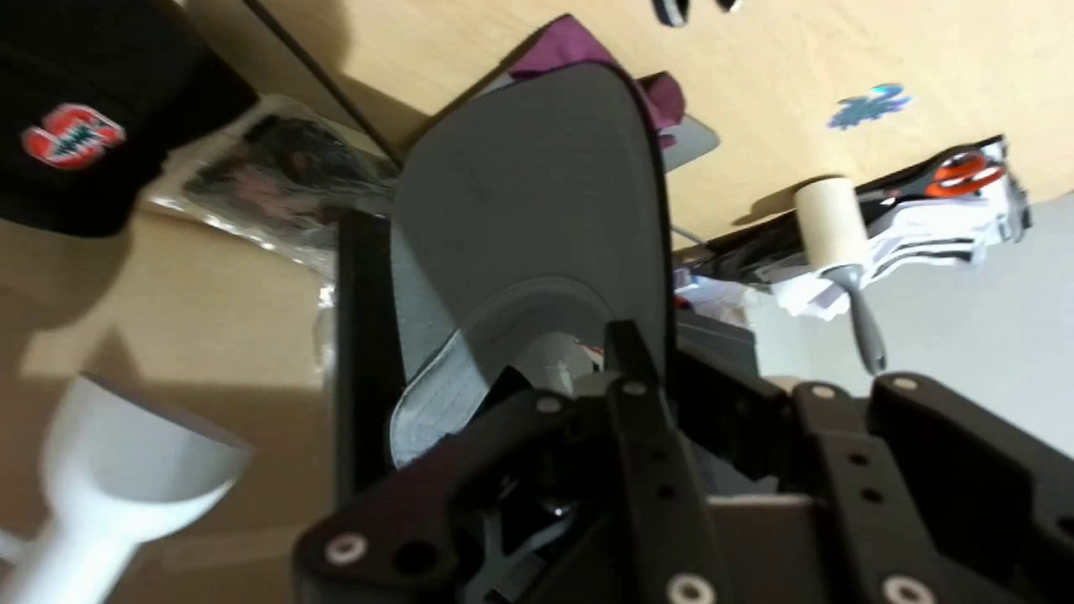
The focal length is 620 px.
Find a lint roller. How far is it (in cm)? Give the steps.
Position in the image: (831, 223)
Opposite edges: (821, 181), (866, 369)
Apparent span = √((866 − 821)² + (369 − 181)²) = 193 px
Physical span ≈ 22.0 cm
Depth = focal length × physical span / apparent span = 620 × 22.0 / 193 = 70.7 cm
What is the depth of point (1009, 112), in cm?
61.6
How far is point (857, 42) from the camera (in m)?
0.485
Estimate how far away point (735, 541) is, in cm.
8.8
